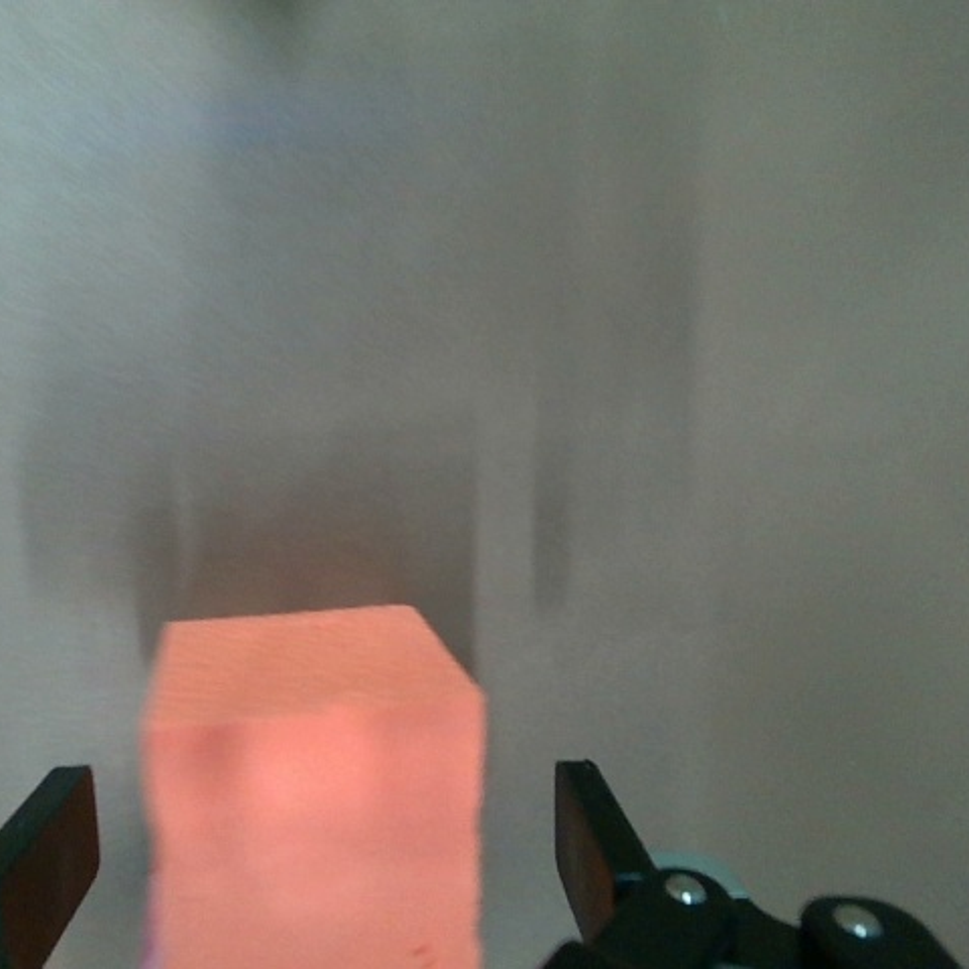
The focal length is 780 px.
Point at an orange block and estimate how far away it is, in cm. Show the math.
Position in the image: (313, 741)
Edge pixels: (144, 787), (481, 787)
Span in the image = 481 - 144 = 337 px
True span ≈ 5.8 cm
Depth = focal length × true span / span in the image = 780 × 5.8 / 337 = 13.4 cm
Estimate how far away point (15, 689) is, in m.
0.18
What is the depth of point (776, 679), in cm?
21.9
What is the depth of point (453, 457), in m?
0.19
